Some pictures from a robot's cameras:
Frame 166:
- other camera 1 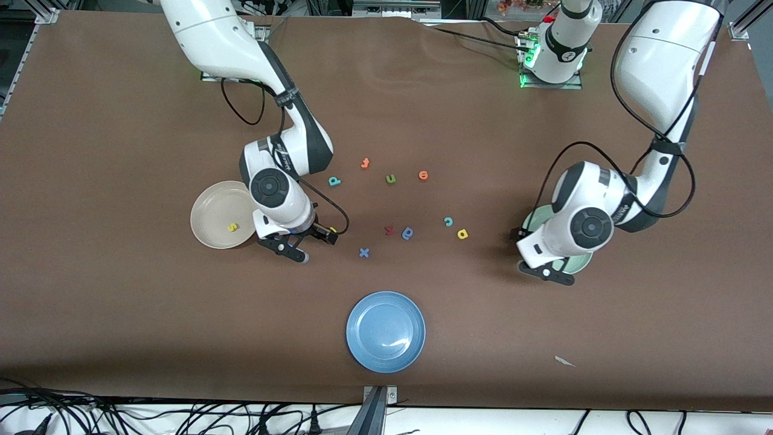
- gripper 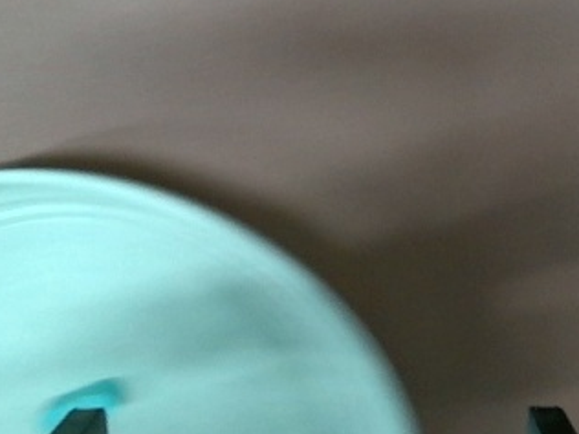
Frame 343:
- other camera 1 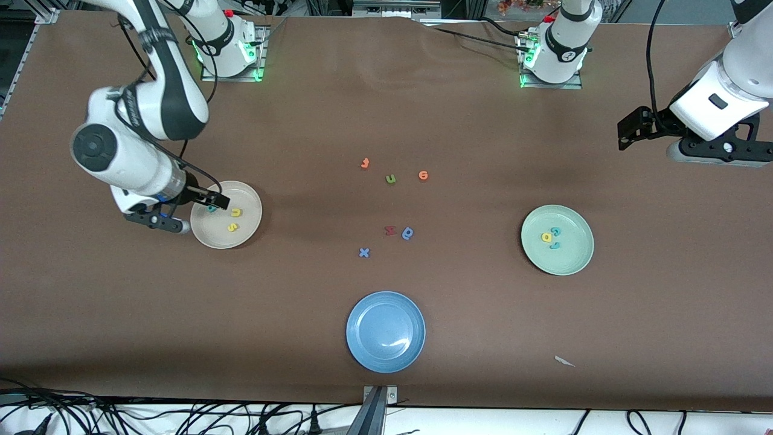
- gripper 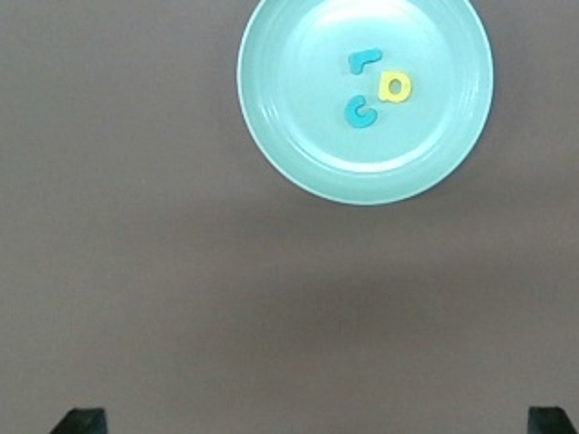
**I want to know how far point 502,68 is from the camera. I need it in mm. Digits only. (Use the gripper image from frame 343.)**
545

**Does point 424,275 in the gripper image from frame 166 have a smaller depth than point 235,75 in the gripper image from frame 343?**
Yes.

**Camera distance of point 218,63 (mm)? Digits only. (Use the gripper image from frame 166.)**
190

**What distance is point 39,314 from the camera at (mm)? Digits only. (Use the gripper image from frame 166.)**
216

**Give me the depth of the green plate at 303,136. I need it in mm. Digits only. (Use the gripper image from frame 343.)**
571

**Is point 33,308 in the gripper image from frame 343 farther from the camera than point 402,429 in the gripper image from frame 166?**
Yes.

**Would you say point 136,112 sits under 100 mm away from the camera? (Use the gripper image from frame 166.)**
No.

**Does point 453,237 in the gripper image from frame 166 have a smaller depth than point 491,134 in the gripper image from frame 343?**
Yes.

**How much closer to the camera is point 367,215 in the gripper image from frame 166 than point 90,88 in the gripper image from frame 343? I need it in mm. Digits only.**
393

